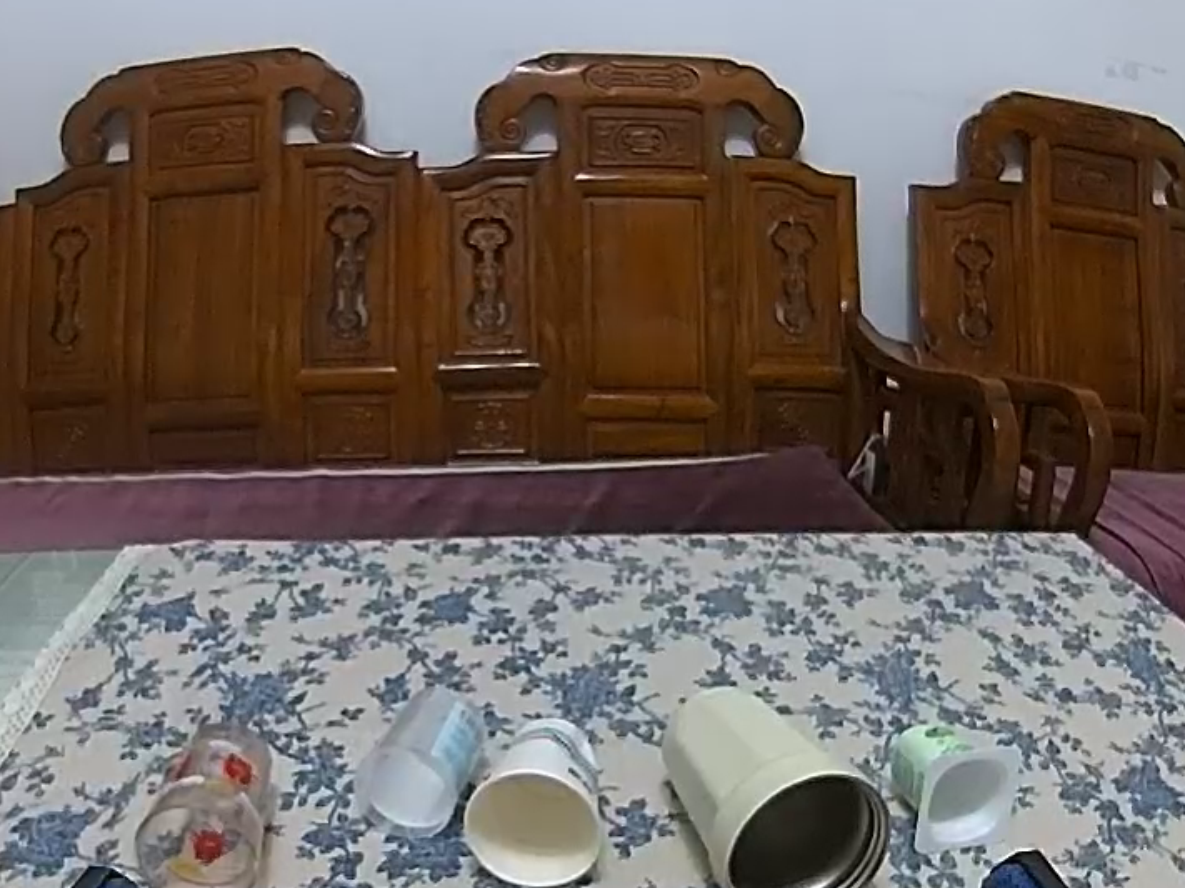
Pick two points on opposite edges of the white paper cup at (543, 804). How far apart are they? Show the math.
True span: about 7.0 cm
Opposite edges: (465, 804), (600, 804)
Span in the image = 600 - 465 = 135 px
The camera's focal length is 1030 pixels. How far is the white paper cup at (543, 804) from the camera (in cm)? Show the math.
Distance = focal length * true span / span in the image = 1030 * 7.0 / 135 = 53.4 cm
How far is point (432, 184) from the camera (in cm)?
153.4
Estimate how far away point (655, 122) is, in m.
1.523
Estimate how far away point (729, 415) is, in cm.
161.4
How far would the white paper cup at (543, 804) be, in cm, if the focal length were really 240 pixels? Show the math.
Distance = focal length * true span / span in the image = 240 * 7.0 / 135 = 12.4 cm
